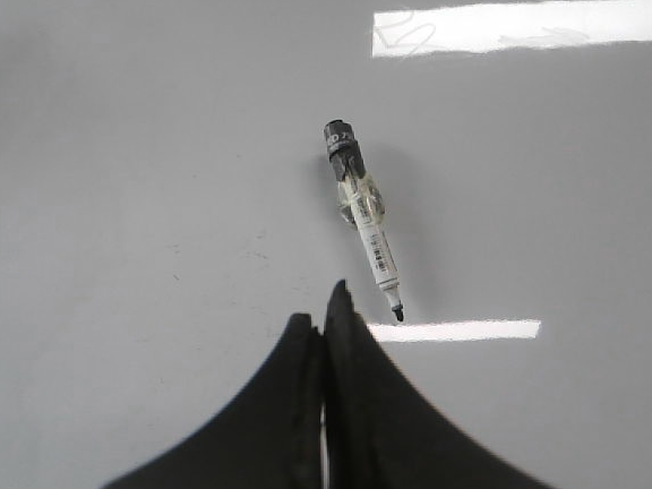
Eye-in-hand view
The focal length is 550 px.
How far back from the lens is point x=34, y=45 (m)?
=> About 0.412 meters.
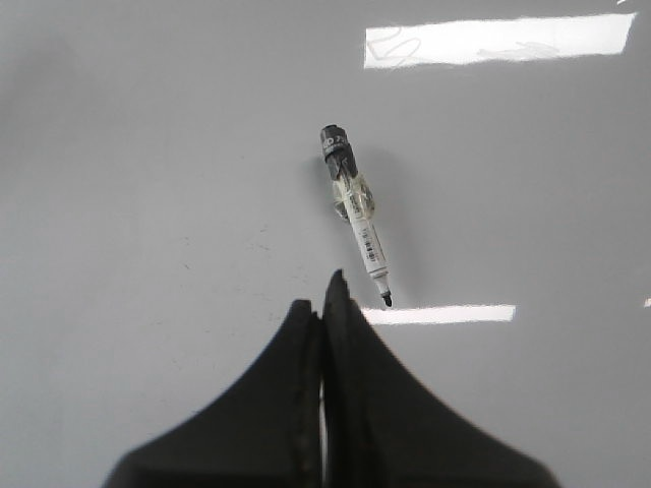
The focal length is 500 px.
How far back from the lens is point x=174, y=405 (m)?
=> About 0.352 meters.
